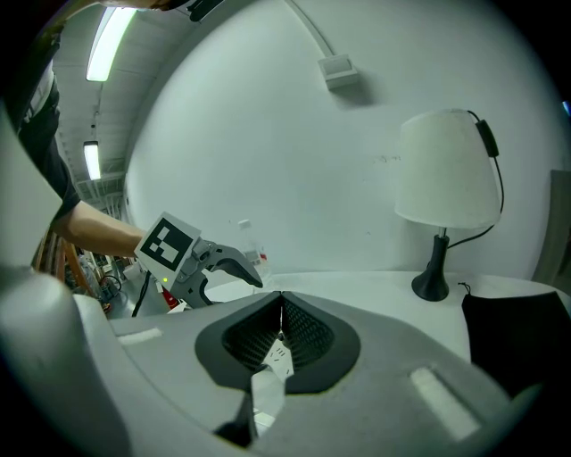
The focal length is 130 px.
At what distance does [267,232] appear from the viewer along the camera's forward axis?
468mm

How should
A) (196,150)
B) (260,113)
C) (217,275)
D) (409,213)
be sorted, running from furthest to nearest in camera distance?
1. (217,275)
2. (196,150)
3. (260,113)
4. (409,213)

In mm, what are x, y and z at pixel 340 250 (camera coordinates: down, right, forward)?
(71, 163, 380)

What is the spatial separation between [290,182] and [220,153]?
0.31 m

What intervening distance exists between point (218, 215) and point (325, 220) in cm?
44.6

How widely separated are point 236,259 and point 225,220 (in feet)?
1.20

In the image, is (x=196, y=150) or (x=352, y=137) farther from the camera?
(x=196, y=150)

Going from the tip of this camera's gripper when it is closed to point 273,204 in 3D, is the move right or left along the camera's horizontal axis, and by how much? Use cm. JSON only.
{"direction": "left", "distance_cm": 3.1}

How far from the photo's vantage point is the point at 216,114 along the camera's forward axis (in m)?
0.41

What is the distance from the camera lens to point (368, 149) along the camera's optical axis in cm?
27.6

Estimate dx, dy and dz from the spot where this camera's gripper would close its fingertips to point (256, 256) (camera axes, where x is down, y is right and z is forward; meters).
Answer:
(0.024, -0.067, 0.231)

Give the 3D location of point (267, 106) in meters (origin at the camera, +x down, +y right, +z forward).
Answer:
(-0.375, -0.056, 0.337)

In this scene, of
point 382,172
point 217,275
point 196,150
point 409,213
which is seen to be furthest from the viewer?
point 217,275

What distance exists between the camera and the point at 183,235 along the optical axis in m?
0.16

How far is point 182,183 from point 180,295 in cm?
71.0

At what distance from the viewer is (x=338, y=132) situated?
29.1cm

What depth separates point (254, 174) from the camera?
0.42m

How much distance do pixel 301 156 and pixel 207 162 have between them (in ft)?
1.35

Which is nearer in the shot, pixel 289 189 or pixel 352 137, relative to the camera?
pixel 352 137

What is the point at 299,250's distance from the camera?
0.44m

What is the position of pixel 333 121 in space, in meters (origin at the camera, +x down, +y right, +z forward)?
(-0.272, 0.124, 0.287)

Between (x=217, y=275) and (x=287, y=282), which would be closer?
(x=287, y=282)

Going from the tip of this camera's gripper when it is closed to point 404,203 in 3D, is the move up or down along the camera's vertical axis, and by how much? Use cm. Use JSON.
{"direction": "up", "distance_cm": 9.3}

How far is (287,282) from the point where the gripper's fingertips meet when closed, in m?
0.33

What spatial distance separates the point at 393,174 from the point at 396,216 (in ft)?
0.35

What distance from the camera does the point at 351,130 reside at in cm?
27.7

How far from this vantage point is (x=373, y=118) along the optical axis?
24.4 cm
